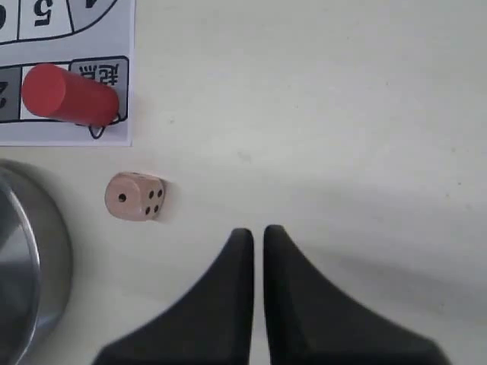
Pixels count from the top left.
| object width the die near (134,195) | 4 cm |
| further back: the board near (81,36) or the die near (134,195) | the board |
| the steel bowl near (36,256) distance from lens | 24 cm |
